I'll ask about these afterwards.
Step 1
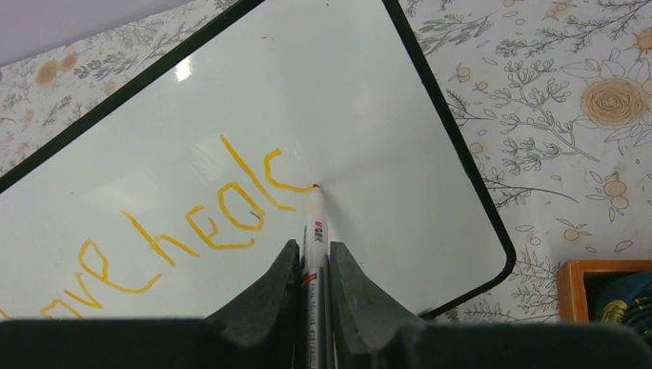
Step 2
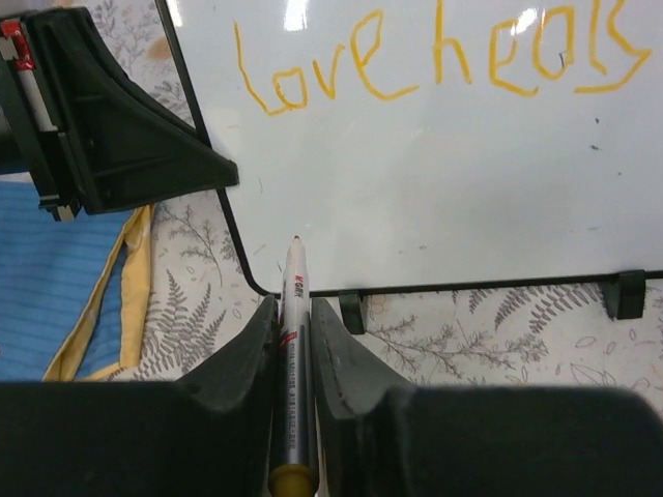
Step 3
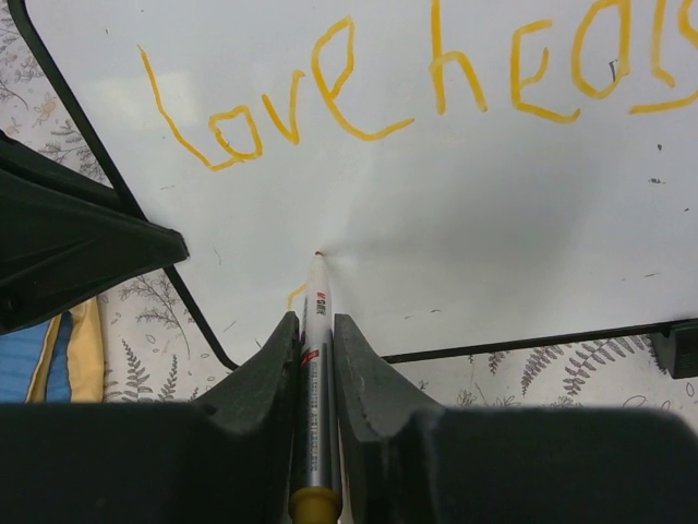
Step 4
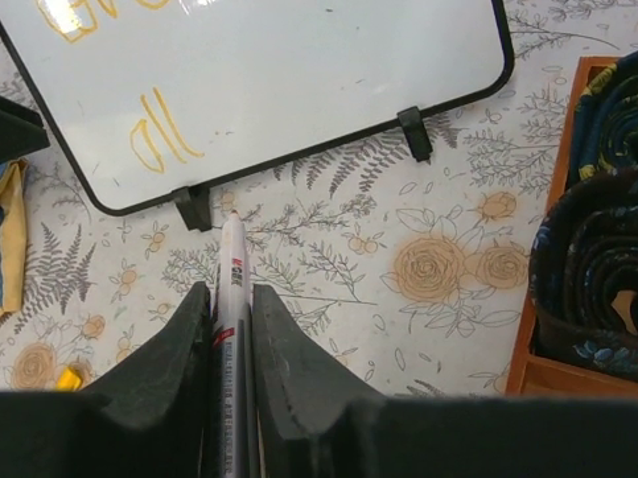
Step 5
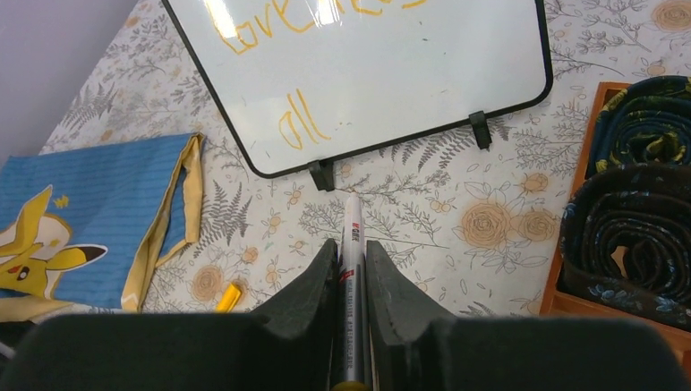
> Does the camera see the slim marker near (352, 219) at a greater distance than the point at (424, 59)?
No
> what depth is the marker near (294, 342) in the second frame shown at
122 millimetres
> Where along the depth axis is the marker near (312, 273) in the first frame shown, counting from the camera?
127 millimetres
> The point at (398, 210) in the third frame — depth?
194 millimetres
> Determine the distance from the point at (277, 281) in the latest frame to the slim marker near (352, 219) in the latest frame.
235 millimetres
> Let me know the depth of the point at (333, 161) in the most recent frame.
392 millimetres
